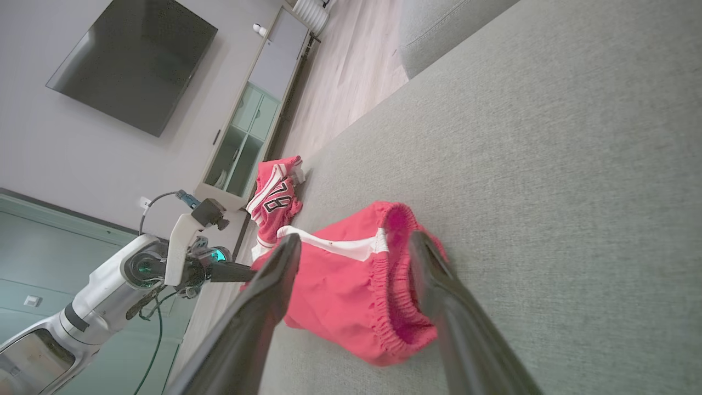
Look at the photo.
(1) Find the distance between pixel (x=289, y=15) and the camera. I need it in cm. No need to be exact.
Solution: ~267 centimeters.
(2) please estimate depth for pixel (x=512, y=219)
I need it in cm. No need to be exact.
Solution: ~19 centimeters.
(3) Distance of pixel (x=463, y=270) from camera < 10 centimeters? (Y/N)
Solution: N.
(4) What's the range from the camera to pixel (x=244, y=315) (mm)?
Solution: ~71 millimeters.
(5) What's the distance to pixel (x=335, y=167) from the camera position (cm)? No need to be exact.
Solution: ~48 centimeters.
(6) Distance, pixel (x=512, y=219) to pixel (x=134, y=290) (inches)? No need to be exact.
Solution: ~17 inches.
